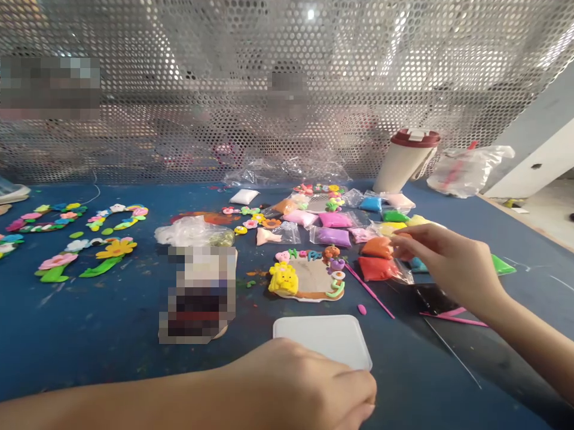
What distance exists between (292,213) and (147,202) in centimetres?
37.2

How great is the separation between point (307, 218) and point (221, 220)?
0.626ft

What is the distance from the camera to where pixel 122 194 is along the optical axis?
1.669 ft

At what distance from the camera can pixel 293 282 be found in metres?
0.25

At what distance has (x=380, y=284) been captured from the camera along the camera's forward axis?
288mm

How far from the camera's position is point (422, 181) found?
0.56 m

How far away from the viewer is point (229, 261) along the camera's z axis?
12.25 inches

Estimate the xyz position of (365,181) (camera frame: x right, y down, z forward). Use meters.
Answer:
(0.222, -0.126, 0.532)

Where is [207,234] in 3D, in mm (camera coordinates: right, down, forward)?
(-143, 47, 344)

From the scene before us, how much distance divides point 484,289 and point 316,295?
180 millimetres

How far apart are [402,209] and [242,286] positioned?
0.40 metres

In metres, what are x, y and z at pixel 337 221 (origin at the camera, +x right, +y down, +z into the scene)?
(0.105, 0.017, 0.394)

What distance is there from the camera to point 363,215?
0.43 meters

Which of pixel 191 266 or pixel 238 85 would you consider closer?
pixel 191 266

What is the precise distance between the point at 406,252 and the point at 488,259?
0.07 m

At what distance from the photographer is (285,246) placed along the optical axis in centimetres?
35.0

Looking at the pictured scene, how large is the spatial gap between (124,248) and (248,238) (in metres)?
0.21

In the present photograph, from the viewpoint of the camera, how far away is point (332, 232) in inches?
13.74

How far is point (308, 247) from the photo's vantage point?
354 mm
